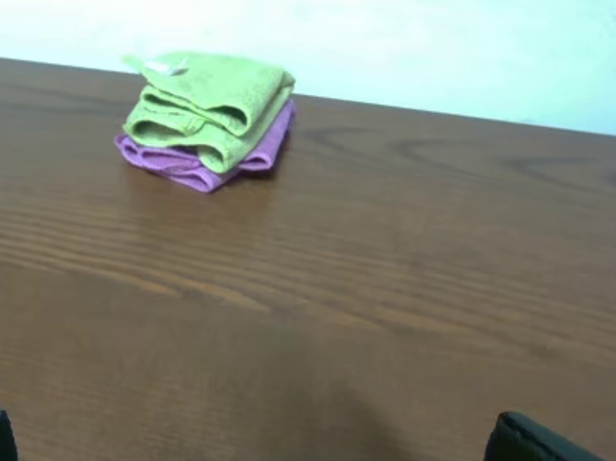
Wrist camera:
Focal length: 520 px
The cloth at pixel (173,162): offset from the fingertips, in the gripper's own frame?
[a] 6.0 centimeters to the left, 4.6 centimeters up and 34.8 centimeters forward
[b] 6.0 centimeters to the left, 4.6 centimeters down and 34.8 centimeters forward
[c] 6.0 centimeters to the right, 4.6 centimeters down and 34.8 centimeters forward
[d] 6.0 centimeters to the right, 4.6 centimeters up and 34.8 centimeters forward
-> [b]
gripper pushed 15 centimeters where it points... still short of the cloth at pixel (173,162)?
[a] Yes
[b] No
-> [a]
